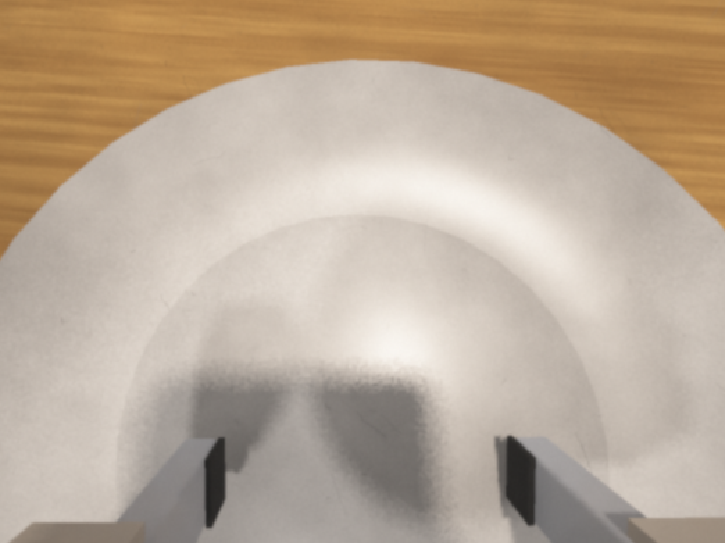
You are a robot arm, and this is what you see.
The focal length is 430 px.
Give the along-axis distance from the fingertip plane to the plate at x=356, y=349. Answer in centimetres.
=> 1.9 centimeters
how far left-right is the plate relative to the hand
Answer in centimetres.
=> 0.2 centimeters to the left
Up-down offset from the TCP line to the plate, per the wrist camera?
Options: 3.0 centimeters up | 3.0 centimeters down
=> 3.0 centimeters up
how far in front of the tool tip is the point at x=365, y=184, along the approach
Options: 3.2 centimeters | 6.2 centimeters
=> 3.2 centimeters
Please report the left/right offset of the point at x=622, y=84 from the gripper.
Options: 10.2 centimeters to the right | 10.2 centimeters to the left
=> 10.2 centimeters to the right
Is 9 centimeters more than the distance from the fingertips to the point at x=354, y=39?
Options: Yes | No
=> No
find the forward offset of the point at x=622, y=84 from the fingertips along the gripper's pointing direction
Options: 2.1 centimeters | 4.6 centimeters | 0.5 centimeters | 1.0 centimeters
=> 4.6 centimeters
